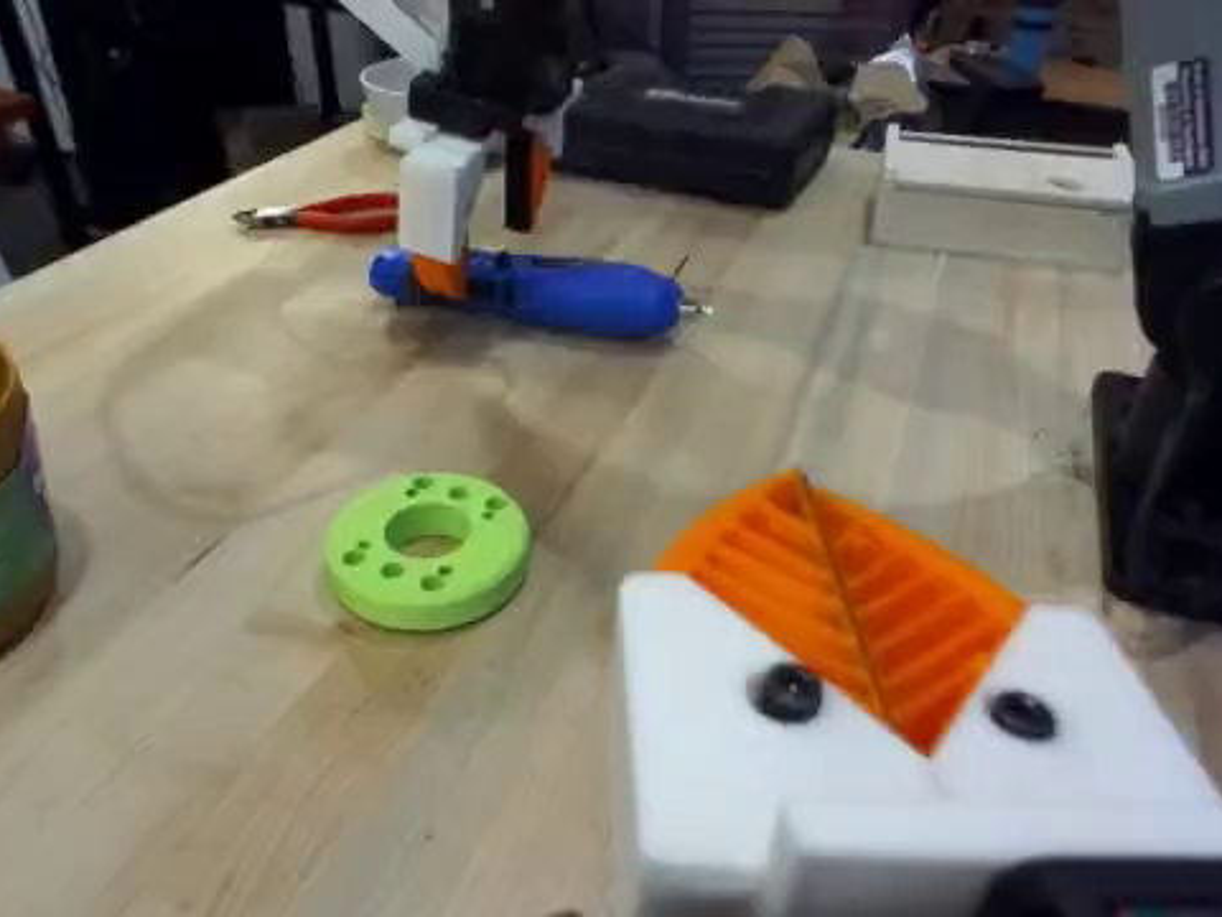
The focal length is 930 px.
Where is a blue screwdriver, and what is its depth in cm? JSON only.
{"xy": [563, 294], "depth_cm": 57.3}
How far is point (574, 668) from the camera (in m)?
0.372
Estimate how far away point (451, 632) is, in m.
0.386
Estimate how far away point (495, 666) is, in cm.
37.2
